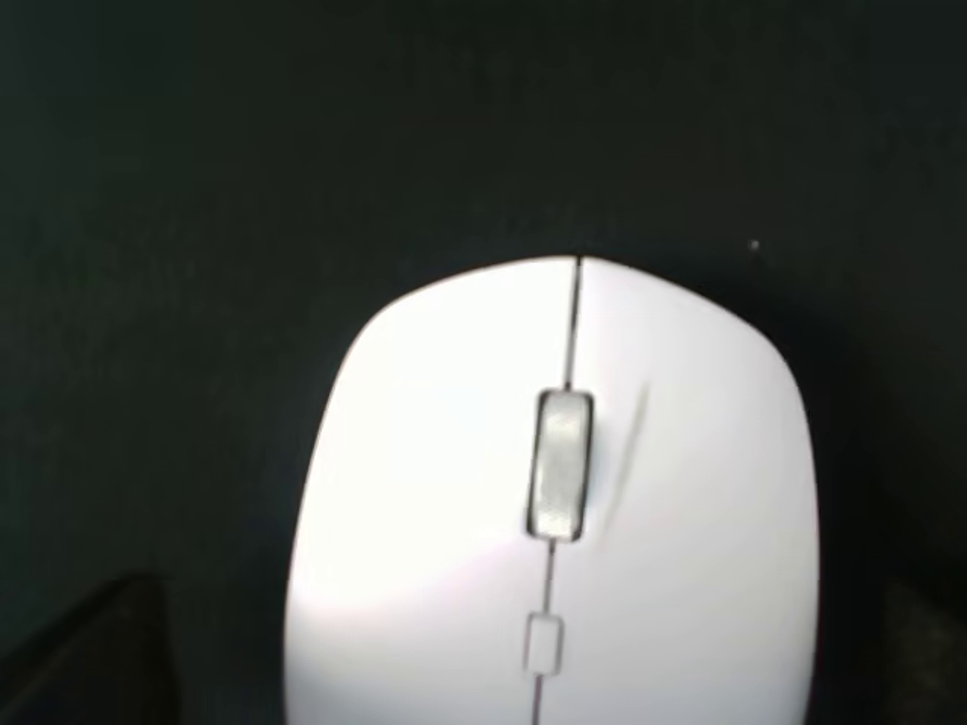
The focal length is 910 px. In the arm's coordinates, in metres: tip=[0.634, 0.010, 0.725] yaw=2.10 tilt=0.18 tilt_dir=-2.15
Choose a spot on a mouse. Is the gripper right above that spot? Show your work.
Mouse: at (603, 499)
Where the gripper would land: (515, 602)
Error right in the image ≈ 0.011 m
Error up in the image ≈ 0.017 m
Image right, in the arm's axes = (cos(yaw), sin(yaw)) = (cos(2.10), sin(2.10)) = (-0.505, 0.863)
Image up, in the arm's axes = (-sin(yaw), cos(yaw)) = (-0.863, -0.505)
Move = error right × image right + error up × image up = 0.011 × (-0.505, 0.863) + 0.017 × (-0.863, -0.505) = (-0.020, 0.001) m
Target = tip + move = (0.634, 0.010) + (-0.020, 0.001) = (0.614, 0.011) m
Length of the move = √((-0.020)² + 0.001²) = 0.02002 m
Lined up (within 0.02 m)? 0.02002 ≥ 0.02, so no
